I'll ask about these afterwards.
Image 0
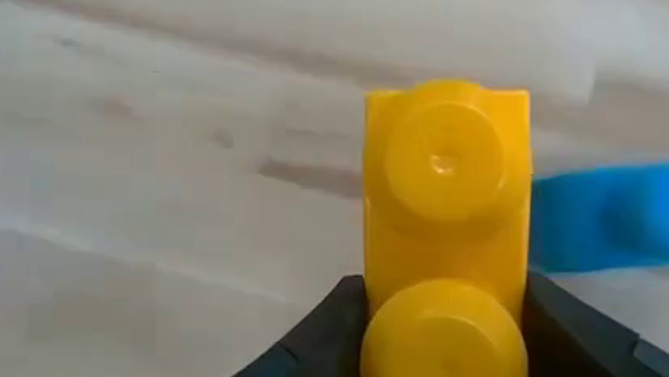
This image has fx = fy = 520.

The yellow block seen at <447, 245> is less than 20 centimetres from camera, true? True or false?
true

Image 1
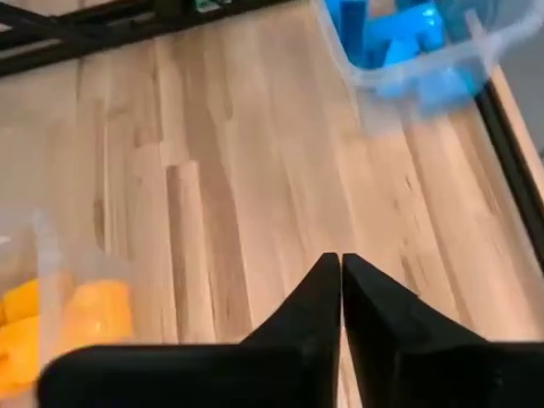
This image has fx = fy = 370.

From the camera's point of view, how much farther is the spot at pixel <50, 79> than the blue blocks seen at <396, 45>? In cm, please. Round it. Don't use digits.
sixteen centimetres

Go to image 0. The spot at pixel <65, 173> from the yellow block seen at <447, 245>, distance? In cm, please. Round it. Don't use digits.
eighteen centimetres

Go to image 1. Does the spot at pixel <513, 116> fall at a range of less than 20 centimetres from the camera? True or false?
false

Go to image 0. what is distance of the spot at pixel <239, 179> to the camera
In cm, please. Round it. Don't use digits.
twenty centimetres

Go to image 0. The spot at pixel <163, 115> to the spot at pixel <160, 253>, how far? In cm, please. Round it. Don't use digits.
five centimetres

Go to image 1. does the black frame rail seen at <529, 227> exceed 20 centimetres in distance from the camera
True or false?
true

